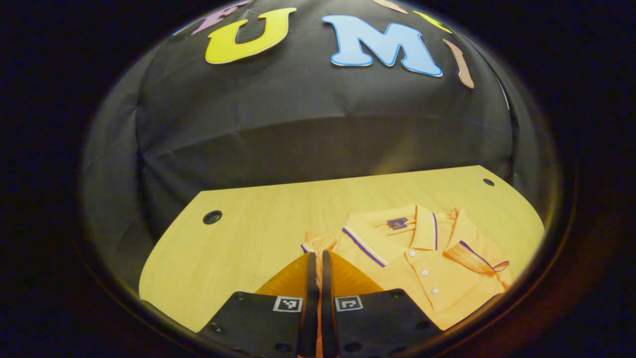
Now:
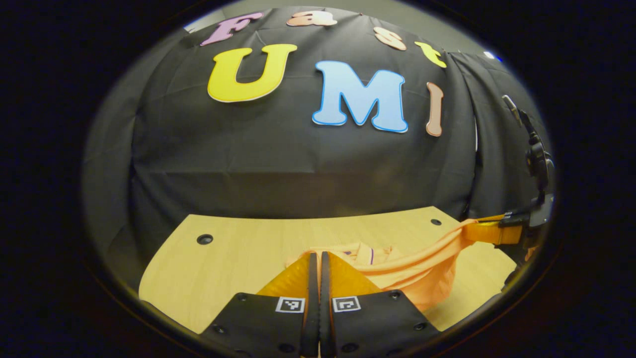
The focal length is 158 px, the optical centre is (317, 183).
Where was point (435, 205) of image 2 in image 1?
[481, 163]
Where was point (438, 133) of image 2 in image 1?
[471, 85]
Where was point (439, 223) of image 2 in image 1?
[492, 183]
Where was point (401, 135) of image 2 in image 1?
[438, 80]
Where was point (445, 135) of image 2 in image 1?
[478, 89]
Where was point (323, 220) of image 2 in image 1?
[362, 180]
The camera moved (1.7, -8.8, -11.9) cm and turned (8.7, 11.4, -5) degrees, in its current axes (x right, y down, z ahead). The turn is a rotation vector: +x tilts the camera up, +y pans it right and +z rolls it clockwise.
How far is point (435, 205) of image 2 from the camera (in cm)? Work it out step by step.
In image 1: (481, 163)
Lens distortion: too large to triangulate
Depth ~ 67.7 cm
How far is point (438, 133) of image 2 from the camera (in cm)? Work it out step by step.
In image 1: (471, 85)
Lens distortion: too large to triangulate
Depth ~ 56.7 cm
